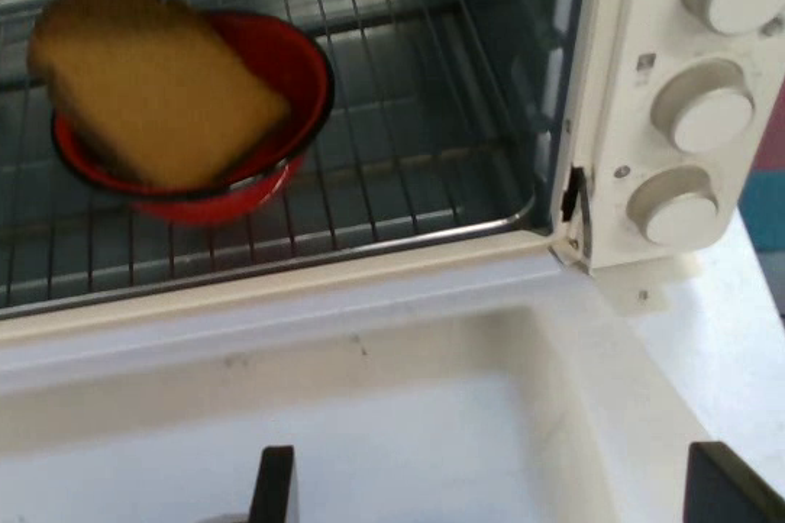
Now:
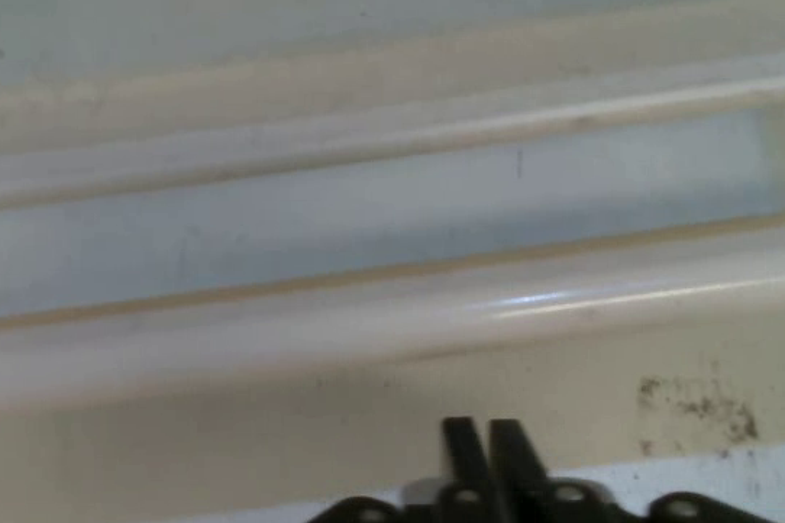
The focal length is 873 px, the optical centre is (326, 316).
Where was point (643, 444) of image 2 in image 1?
out of view
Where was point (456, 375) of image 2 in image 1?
out of view
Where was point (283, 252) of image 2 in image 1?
out of view
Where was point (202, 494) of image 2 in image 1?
out of view
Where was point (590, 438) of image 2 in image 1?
out of view
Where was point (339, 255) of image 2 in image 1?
out of view
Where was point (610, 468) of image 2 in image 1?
out of view
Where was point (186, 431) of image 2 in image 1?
out of view
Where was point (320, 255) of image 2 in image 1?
out of view
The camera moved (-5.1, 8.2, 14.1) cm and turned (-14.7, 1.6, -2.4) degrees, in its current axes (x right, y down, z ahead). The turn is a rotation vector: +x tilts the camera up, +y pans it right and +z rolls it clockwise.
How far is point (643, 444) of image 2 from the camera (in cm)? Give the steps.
Same point in image 1: out of view, so can't triangulate
Depth ≈ 25.8 cm
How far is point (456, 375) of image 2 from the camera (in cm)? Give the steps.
Same point in image 1: out of view, so can't triangulate
Depth ≈ 27.0 cm
